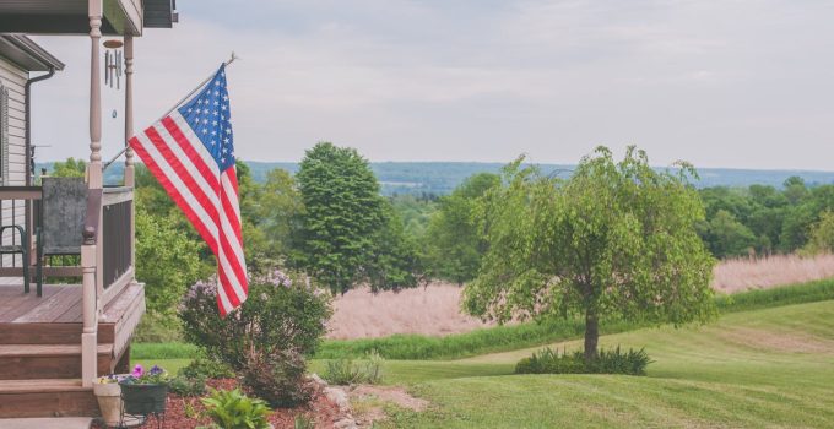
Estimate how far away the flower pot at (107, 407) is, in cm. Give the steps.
Opposite edges: (107, 382), (108, 426)
Real span ≈ 37.4 cm
Span in pixels = √((108 − 107)² + (426 − 382)²) = 44 px
Focal length ≈ 950 px
Depth = focal length × real span / span in pixels = 950 × 37.4 / 44 = 807.5 cm
